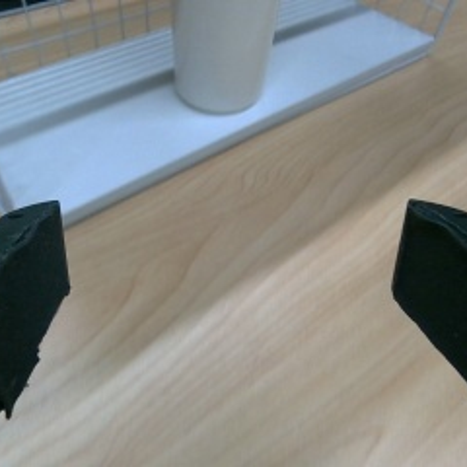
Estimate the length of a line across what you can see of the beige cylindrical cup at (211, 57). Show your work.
Physical span ≈ 6.1 cm
Edges: (174, 57), (267, 57)
Span in the image = 267 - 174 = 93 px
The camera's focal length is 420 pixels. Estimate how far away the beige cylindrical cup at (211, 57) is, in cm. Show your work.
Depth = focal length × physical span / span in the image = 420 × 6.1 / 93 = 27.5 cm
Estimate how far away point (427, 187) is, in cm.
28.5
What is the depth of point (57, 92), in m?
0.31
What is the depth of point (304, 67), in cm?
34.7
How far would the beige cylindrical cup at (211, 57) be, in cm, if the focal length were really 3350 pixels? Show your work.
Depth = focal length × physical span / span in the image = 3350 × 6.1 / 93 = 219.7 cm
